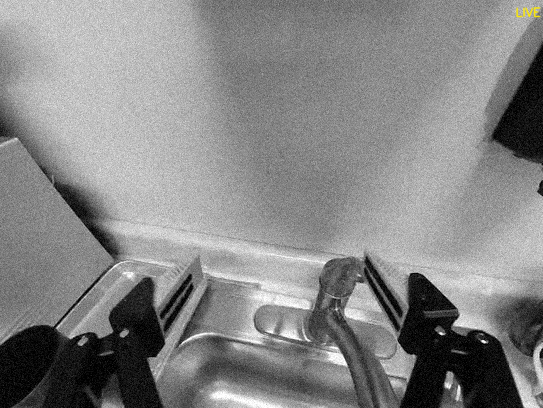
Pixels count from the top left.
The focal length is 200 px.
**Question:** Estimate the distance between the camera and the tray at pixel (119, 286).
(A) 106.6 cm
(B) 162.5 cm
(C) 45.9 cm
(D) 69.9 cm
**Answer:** (C)

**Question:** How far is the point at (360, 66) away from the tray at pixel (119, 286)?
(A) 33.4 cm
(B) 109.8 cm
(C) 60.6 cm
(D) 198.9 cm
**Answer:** (C)

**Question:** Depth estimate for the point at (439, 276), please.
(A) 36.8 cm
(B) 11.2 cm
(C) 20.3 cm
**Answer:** (A)

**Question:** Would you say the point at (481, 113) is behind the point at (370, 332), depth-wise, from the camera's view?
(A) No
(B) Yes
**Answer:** (A)

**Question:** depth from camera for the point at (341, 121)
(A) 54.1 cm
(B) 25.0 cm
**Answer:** (B)

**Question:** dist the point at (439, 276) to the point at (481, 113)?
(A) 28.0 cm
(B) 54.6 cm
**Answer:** (A)

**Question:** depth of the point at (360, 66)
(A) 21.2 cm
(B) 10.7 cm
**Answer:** (A)

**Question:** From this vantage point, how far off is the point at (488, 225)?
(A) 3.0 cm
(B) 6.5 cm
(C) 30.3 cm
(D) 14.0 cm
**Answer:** (C)

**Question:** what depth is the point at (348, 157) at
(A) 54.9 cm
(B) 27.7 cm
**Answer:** (B)

